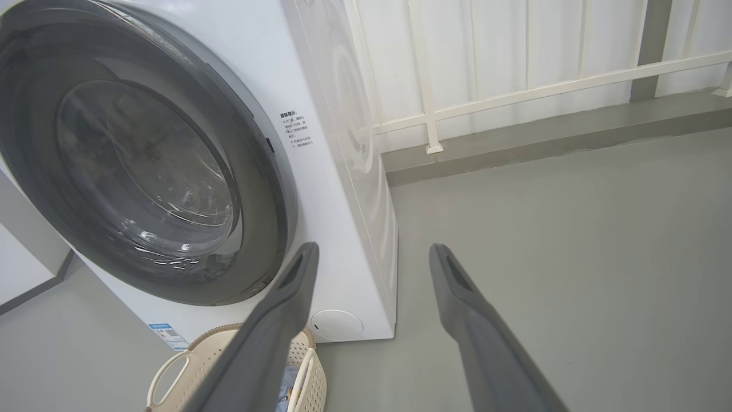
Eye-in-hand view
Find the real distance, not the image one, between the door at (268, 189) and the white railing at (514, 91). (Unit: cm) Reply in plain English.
A string stretched from the door at (268, 189) to the white railing at (514, 91) would measure 121.5 cm.

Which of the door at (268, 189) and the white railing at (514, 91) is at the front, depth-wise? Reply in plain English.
Comparing the door at (268, 189) with the white railing at (514, 91), the nearer to the camera is the door.

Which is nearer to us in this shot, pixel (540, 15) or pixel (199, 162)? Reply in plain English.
Weighing pixel (540, 15) against pixel (199, 162) for camera distance, the nearer is pixel (199, 162).

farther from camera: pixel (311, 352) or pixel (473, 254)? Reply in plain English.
Checking pixel (311, 352) against pixel (473, 254), the farther from the camera turns out to be pixel (473, 254).

